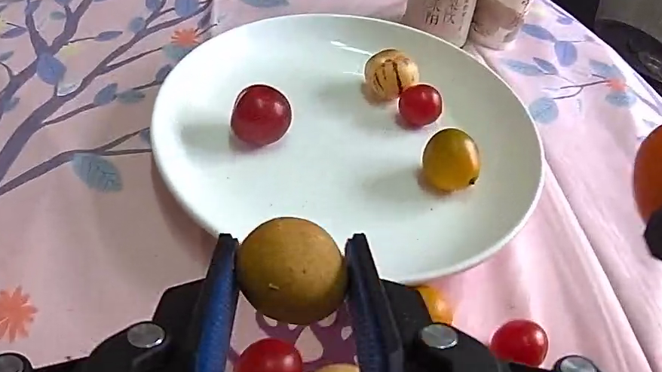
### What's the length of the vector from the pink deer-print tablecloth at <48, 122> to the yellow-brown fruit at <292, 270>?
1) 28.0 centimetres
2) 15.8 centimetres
1

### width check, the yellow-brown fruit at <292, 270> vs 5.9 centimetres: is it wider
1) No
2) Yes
1

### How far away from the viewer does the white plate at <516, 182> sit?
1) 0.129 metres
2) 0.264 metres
2

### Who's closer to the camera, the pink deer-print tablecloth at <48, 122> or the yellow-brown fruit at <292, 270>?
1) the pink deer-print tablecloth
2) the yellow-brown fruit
2

